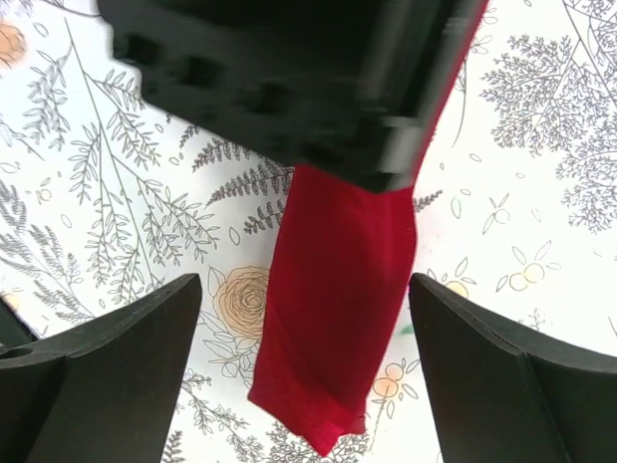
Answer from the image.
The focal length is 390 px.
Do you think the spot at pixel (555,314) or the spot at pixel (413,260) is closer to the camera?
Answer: spot at pixel (413,260)
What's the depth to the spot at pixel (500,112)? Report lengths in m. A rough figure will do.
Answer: 0.17
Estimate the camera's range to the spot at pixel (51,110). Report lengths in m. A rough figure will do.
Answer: 0.19
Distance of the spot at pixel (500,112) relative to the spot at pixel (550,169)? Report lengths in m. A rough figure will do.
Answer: 0.03
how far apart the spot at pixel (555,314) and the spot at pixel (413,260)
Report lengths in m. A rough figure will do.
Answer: 0.09
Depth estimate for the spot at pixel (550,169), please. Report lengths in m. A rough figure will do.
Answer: 0.17
